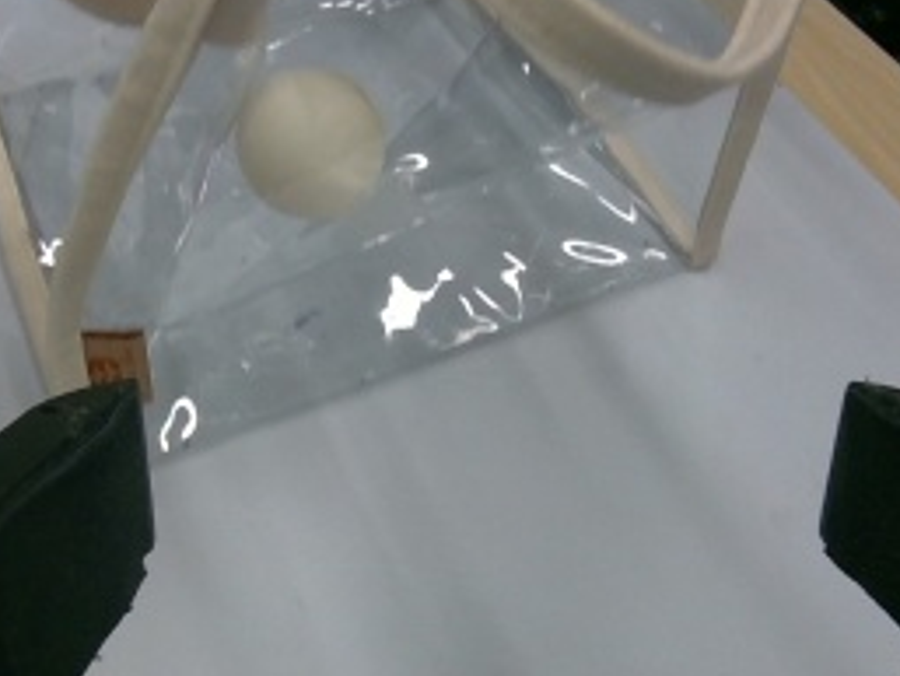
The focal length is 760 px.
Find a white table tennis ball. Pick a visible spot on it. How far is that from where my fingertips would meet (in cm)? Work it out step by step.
Where the fingertips would meet: at (482, 411), depth: about 11.2 cm
White table tennis ball: at (306, 117), depth: about 19.4 cm
Ahead = object depth - fingertip depth = 19.4 - 11.2 = 8.2 cm
Right of the fingertips: about -3.8 cm
Down from the fingertips: about -7.0 cm
Total distance = sqrt(ahead^2 + right^2 + down^2) = sqrt(8.2^2 + (-3.8)^2 + (-7.0)^2) = 11.4 cm
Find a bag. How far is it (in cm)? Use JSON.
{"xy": [344, 152], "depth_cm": 19.8}
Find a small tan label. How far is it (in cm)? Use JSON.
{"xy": [117, 359], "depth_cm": 22.7}
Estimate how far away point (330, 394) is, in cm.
27.0
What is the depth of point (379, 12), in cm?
38.0
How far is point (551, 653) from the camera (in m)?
0.23
